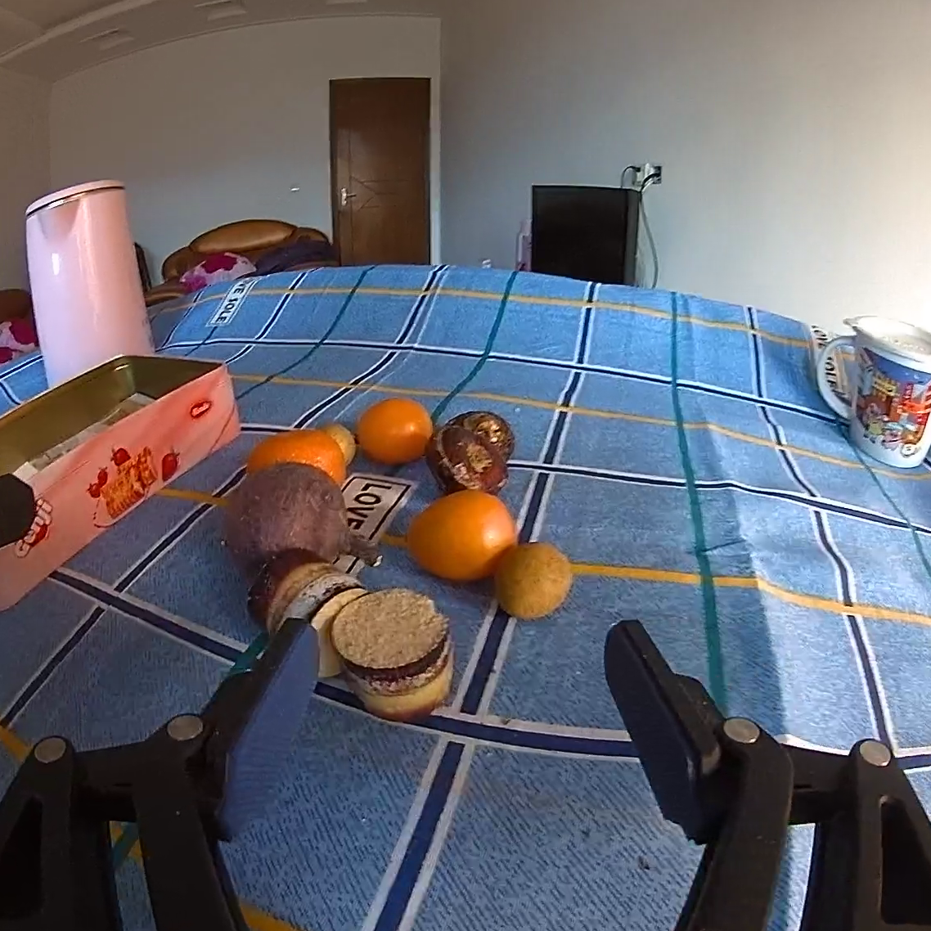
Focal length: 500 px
Would the small yellow-green fruit at (x=532, y=575) need a longer hook than the pink kettle to pull it in to the camera?
a. no
b. yes
Answer: a
If a person looks straight into the lens, is the pink kettle on their right side relative to the orange at (x=464, y=531)?
a. no
b. yes
Answer: b
If this photo were converted to a disparity image with closer points shown lighter, which would be darker, the small yellow-green fruit at (x=532, y=575) or the pink kettle?
a. the pink kettle
b. the small yellow-green fruit
Answer: a
If the pink kettle is dragged toward the orange at (x=464, y=531), which side of the pink kettle leads, left or right?
a. left
b. right
Answer: b
Suppose the image is rotated 180 degrees. Which of the orange at (x=464, y=531) or the pink kettle would end up nearer the top edge?
a. the orange
b. the pink kettle
Answer: a
